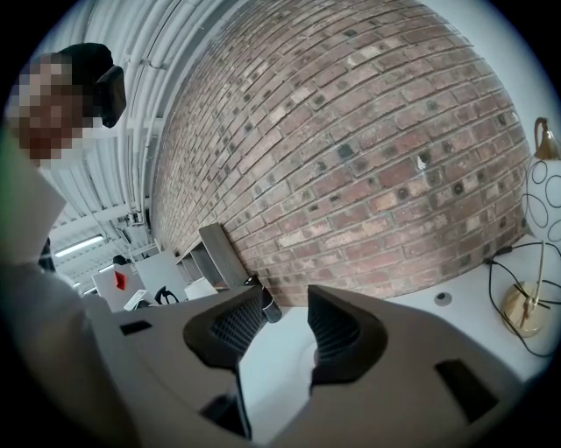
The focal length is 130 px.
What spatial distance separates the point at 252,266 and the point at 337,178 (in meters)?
0.583

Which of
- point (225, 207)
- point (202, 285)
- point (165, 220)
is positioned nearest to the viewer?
point (202, 285)

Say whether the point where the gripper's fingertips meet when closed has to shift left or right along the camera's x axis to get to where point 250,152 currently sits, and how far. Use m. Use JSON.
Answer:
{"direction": "left", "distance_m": 0.119}

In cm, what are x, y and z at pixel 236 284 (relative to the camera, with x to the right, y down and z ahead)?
(-23.8, 31.8, 62.7)

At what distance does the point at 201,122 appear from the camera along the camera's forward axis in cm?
57.4

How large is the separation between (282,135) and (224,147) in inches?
12.14

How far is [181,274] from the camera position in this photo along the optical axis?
1142mm

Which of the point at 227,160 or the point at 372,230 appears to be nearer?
the point at 372,230

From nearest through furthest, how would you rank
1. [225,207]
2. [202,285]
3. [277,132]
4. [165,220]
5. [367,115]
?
[367,115] → [277,132] → [202,285] → [225,207] → [165,220]

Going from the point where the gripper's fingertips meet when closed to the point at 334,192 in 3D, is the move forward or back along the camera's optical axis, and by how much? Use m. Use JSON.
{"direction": "forward", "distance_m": 0.266}

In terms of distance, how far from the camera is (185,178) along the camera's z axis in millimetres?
812

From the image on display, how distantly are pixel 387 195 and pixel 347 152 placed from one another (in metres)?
0.162

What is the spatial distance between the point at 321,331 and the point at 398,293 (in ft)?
1.591

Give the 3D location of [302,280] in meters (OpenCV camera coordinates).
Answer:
(0.088, 0.245, 0.536)

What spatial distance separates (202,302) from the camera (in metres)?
0.068

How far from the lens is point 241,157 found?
0.505 metres

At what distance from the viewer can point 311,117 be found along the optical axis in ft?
1.086

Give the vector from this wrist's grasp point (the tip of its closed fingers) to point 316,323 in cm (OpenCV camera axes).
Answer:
(3.5, 3.2, -1.2)

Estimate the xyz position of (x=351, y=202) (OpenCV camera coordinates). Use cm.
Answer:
(20.0, -6.1, 35.7)

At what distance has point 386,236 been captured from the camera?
1.083ft

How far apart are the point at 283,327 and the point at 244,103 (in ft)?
3.187

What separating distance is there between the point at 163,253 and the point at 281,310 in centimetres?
158.7

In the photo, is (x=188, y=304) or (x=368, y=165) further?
(x=368, y=165)

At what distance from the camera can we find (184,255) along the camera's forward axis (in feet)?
2.686

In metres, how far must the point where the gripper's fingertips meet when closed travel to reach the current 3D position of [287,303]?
0.648

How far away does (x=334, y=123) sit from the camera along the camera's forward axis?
1.011ft

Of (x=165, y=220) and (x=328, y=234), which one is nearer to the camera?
(x=328, y=234)
